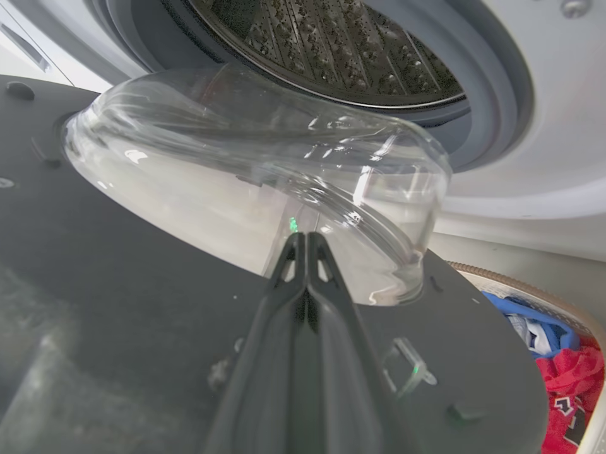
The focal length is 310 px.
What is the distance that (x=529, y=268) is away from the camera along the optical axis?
494 millimetres

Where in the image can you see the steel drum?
(341, 51)

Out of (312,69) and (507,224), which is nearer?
(507,224)

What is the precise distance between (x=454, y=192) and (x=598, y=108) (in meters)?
0.21

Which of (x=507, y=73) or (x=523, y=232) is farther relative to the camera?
(x=523, y=232)

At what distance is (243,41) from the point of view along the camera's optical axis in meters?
0.38

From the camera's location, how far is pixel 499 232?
418mm

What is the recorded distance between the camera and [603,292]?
41.9 centimetres

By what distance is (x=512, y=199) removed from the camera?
31.2 cm

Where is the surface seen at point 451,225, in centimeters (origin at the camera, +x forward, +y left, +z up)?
(47.1, -22.2, 0.3)

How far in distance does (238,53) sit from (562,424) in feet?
1.87

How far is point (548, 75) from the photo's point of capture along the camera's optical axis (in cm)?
14.0

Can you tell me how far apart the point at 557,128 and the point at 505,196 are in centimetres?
15.0

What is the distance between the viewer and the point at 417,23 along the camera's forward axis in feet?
0.45

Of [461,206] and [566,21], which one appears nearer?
[566,21]

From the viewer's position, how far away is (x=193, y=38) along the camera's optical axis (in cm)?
31.4

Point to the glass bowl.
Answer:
(253, 170)

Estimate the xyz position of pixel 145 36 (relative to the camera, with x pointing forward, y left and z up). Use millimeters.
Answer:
(247, 128, 155)

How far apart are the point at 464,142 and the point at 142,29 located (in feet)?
0.90
